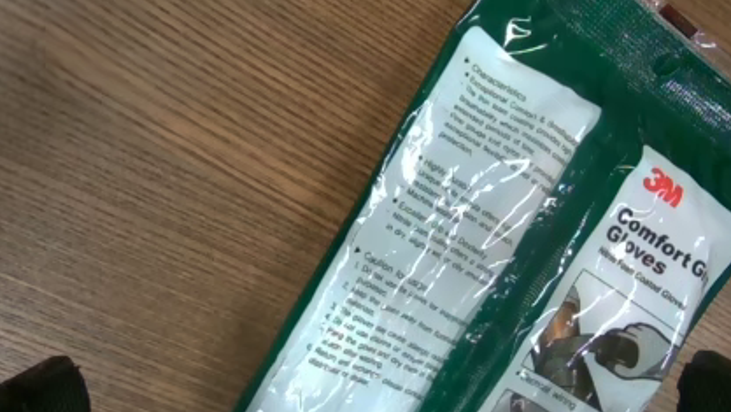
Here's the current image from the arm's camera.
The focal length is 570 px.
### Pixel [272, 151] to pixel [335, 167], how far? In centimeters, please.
about 2.1 cm

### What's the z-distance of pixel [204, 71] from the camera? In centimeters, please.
about 17.3 cm

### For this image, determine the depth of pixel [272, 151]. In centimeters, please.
about 17.9 cm

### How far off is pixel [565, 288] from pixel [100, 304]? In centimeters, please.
about 14.7 cm

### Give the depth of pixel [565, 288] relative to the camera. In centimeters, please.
about 18.8 cm

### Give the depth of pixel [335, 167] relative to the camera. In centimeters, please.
about 18.3 cm

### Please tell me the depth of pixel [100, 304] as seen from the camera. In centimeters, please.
about 17.6 cm

